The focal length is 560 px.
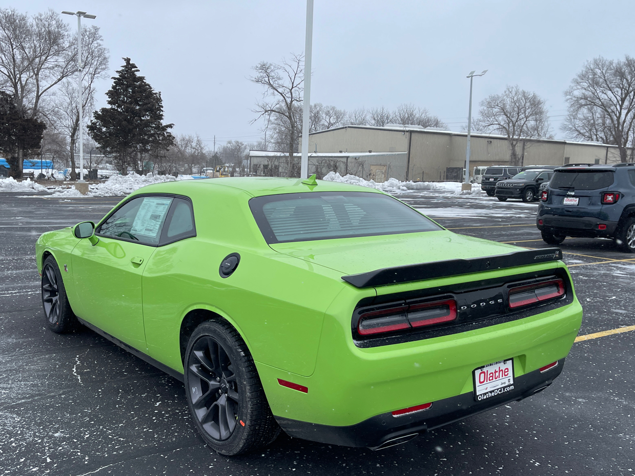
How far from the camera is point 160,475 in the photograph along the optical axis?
108 inches

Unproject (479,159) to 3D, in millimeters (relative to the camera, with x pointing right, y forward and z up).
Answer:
(19452, 69031, 9485)

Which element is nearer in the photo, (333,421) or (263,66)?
(333,421)

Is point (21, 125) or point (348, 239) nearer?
point (348, 239)

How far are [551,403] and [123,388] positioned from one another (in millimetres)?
2907

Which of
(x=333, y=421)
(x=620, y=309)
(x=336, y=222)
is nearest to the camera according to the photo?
(x=333, y=421)

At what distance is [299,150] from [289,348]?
6626 cm

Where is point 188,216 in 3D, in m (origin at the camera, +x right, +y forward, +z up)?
(-0.81, 3.51, 0.13)

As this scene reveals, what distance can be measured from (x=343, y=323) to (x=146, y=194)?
2.34 m

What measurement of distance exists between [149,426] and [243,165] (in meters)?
72.5

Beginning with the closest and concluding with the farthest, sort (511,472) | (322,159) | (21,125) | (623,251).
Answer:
(511,472), (623,251), (21,125), (322,159)

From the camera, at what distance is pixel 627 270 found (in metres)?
8.94

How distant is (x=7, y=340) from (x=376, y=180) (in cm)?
4037

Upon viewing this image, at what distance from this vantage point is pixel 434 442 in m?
3.23

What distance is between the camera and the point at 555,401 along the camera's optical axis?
12.7 feet

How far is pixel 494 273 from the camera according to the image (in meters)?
2.81

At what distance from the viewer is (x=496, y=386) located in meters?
2.77

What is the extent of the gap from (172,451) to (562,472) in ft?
6.70

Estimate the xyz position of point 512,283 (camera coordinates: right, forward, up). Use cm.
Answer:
(99, 291, -23)

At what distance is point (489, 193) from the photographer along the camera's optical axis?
111ft

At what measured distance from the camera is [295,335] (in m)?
2.46

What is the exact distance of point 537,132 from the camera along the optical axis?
80.1 m

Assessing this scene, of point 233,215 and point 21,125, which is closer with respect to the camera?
point 233,215
